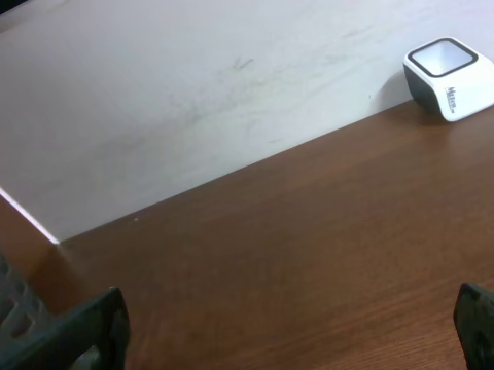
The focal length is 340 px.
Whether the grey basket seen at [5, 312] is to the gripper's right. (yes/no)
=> no
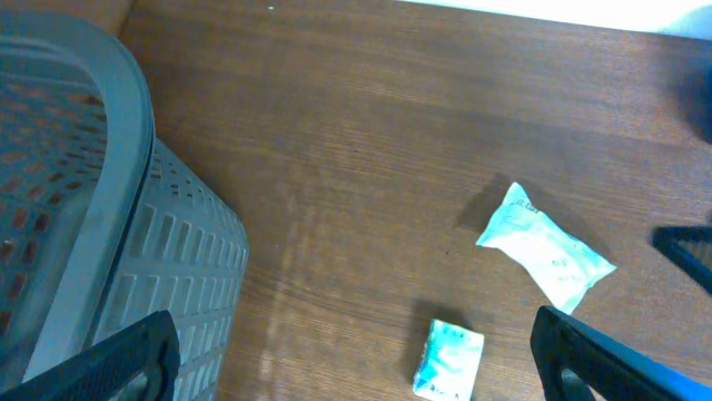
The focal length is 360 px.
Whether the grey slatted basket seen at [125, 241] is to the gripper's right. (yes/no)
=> no
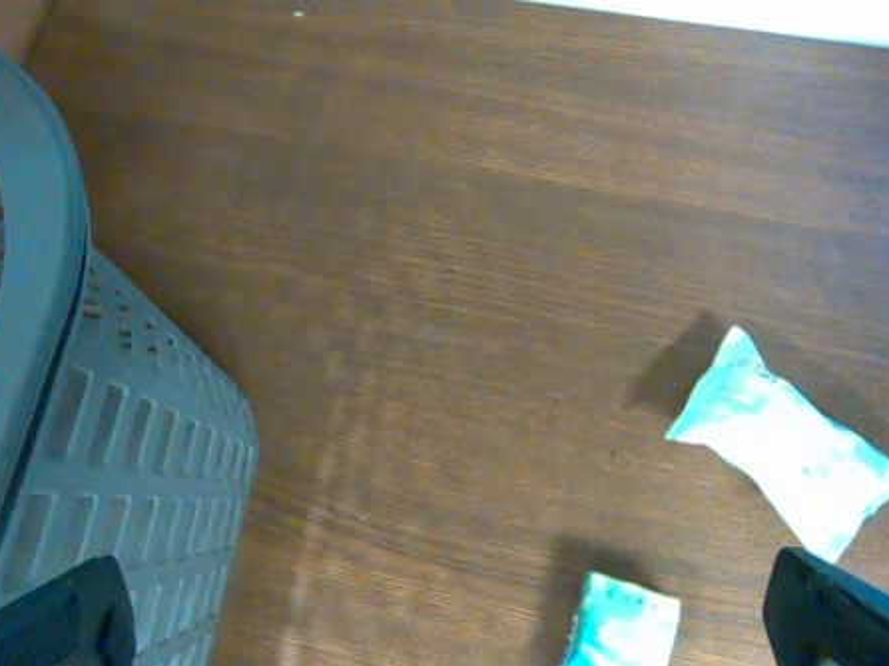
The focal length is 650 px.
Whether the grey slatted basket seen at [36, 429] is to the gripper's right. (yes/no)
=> no
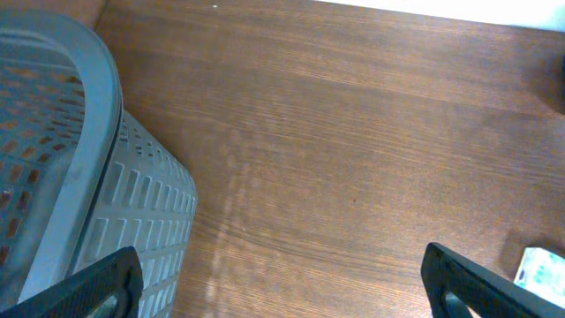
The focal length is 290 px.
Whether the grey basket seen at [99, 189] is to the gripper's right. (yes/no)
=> no
